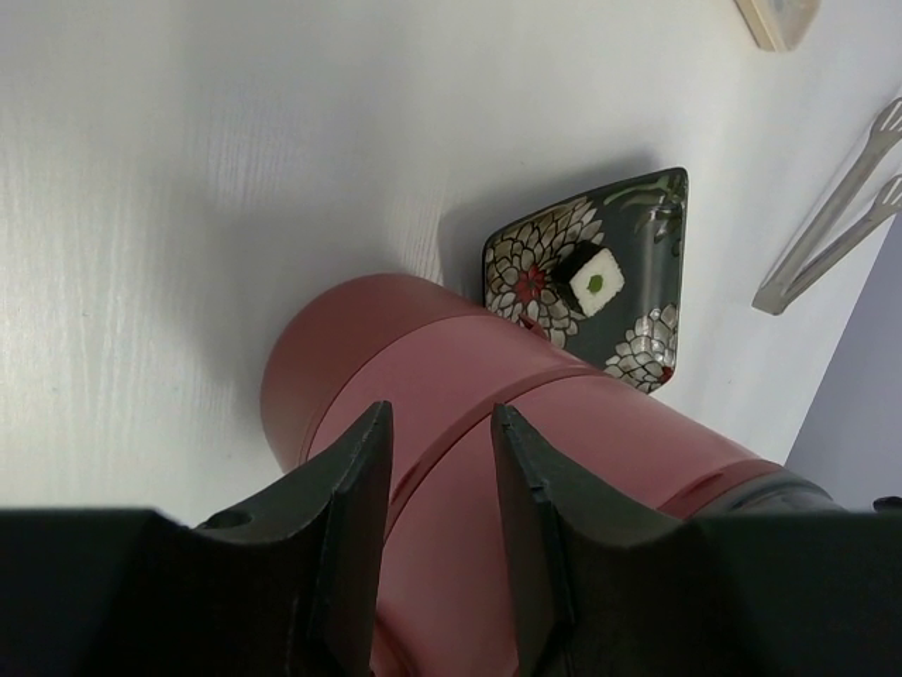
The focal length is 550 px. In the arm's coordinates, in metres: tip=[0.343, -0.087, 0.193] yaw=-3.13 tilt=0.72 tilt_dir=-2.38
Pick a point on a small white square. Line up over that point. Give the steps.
Small white square: at (596, 282)
Spot straight below the gripper: (265, 265)
Error right in the picture ≈ 0.218 m
Error up in the picture ≈ -0.035 m
Picture right, in the arm's axes = (cos(yaw), sin(yaw)) = (cos(-3.13), sin(-3.13)) = (-1.000, -0.012)
Picture up, in the arm's axes = (-sin(yaw), cos(yaw)) = (0.012, -1.000)
Move = error right * picture right + error up * picture up = 0.218 * (-1.000, -0.012) + (-0.035) * (0.012, -1.000) = (-0.218, 0.032) m
Goal = tip + move = (0.343, -0.087) + (-0.218, 0.032) = (0.125, -0.055) m
Length of the move = sqrt((-0.218)^2 + 0.032^2) = 0.220 m
Lined up before the move (within 0.02 m)? 0.220 >= 0.02, so no
